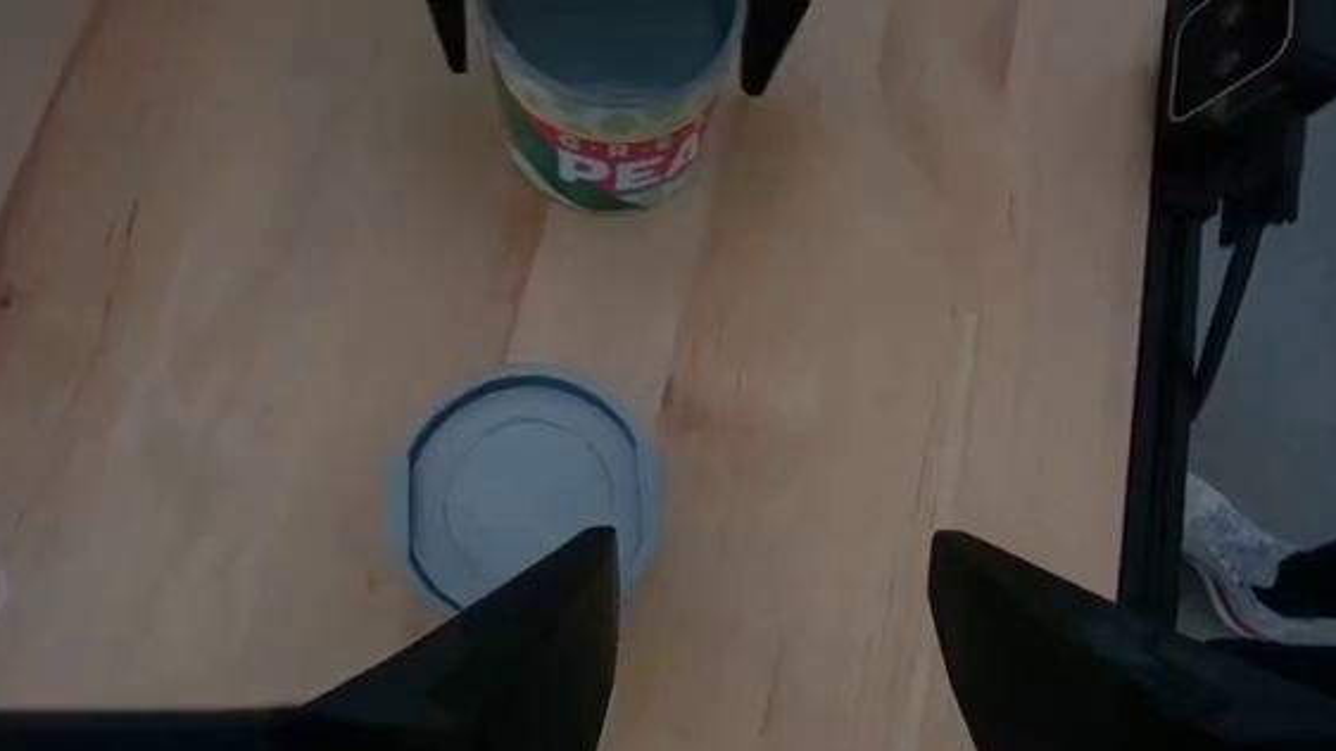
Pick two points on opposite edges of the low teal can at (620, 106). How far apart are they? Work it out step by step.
Physical size ≈ 5.6 cm
Endpoints: (500, 106), (714, 106)
Size in pixels = 714 − 500 = 214 px
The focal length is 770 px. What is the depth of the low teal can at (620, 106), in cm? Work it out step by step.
Depth = focal length × physical size ÷ size in pixels = 770 × 5.6 ÷ 214 = 20.1 cm
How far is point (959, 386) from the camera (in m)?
0.241
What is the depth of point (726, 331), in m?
0.232
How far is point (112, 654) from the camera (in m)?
0.191
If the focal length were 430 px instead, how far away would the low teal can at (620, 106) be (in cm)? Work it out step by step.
Depth = focal length × physical size ÷ size in pixels = 430 × 5.6 ÷ 214 = 11.3 cm
